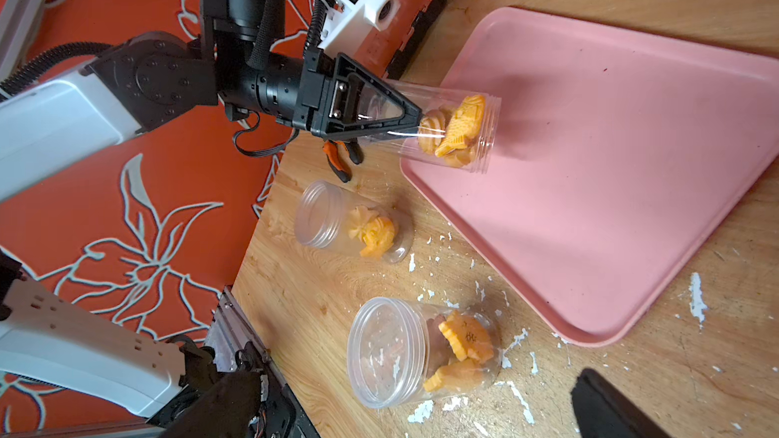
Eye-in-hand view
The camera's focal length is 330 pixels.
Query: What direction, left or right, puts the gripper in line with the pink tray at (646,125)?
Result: Right
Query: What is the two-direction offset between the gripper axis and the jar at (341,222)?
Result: 7.3 cm left, 8.1 cm down
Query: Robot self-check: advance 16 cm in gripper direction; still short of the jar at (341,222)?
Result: Yes
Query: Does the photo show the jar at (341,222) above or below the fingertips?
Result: Above
